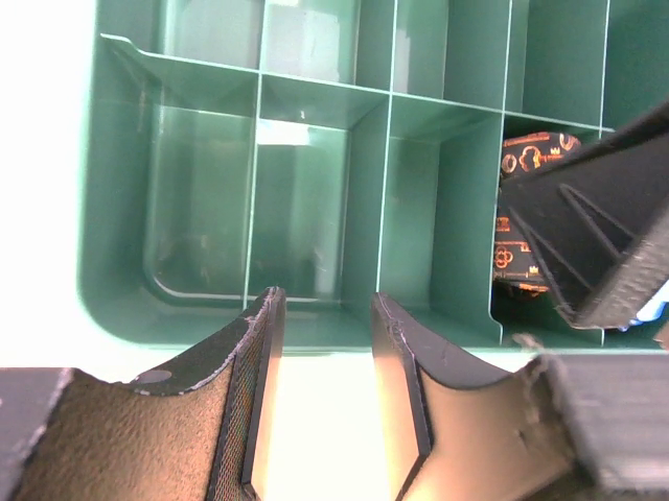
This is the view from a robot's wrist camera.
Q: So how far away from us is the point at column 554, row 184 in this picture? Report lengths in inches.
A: Looks like 5.8 in.
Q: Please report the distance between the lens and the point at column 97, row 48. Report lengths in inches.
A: Its depth is about 6.0 in.
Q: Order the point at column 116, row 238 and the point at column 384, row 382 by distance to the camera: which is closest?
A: It's the point at column 384, row 382.
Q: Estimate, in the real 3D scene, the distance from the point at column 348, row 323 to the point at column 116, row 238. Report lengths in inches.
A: 4.6 in or so.
